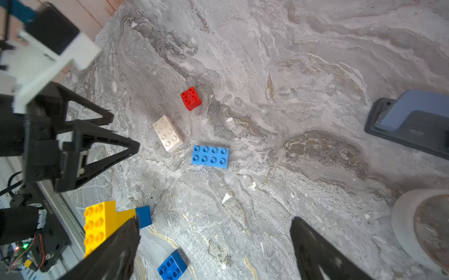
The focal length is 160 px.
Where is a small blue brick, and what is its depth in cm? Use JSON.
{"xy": [208, 155], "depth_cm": 27.7}
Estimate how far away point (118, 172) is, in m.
0.334
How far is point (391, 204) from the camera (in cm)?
22.1
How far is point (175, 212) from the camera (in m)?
0.286
